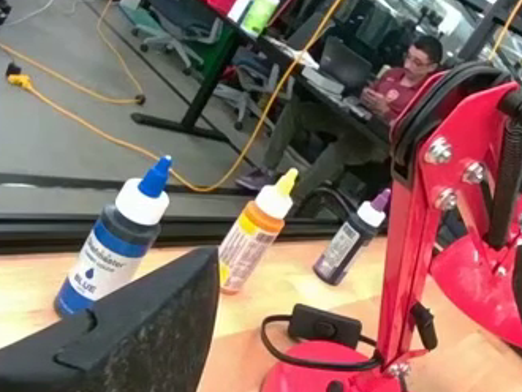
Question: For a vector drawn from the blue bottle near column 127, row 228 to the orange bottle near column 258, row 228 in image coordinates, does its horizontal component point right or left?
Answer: Right

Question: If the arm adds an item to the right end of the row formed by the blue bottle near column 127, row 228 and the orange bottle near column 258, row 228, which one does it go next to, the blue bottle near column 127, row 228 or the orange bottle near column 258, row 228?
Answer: The orange bottle

